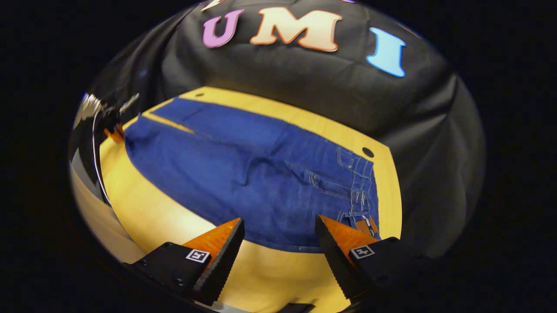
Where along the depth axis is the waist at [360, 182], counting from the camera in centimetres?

roughly 30.1 cm

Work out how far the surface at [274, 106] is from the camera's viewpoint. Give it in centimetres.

roughly 57.2 cm

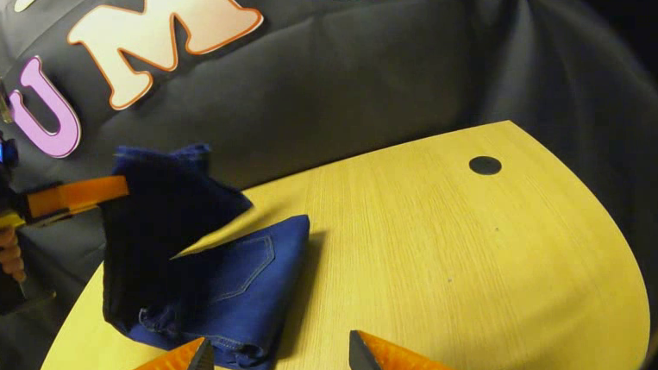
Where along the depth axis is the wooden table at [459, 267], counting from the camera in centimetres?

roughly 29.5 cm

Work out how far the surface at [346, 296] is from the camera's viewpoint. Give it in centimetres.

roughly 31.2 cm

